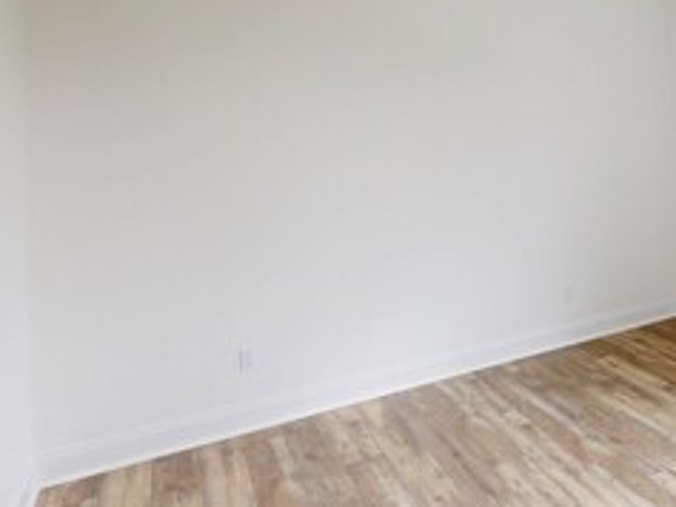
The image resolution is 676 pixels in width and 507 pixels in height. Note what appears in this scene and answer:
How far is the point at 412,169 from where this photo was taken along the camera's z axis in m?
3.35

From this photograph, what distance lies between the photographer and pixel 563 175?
11.8 ft

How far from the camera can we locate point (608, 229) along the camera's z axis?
12.4 ft

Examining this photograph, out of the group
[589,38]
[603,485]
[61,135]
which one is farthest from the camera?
[589,38]

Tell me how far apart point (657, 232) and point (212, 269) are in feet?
9.35

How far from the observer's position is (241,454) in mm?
3157

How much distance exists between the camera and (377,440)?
3069mm

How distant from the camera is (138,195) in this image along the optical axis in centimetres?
303

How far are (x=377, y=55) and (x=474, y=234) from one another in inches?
46.5

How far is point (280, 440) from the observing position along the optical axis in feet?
10.6

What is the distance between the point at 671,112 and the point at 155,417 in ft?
11.5

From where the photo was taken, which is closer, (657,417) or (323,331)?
(657,417)

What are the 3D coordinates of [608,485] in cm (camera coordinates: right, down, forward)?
(111, 93, 240)

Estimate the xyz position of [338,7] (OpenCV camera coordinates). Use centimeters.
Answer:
(2, -127, 305)

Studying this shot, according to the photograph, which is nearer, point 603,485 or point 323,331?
point 603,485

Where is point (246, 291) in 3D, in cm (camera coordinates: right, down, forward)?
(-34, 14, 324)

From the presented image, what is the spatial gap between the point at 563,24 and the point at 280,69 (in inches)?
68.7

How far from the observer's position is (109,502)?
2.96 m

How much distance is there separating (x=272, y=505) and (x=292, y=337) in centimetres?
81

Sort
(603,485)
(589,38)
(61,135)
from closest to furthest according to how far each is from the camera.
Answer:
1. (603,485)
2. (61,135)
3. (589,38)

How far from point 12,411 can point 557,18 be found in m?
3.14

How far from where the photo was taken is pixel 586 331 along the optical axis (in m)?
3.83

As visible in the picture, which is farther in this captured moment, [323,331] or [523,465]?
[323,331]
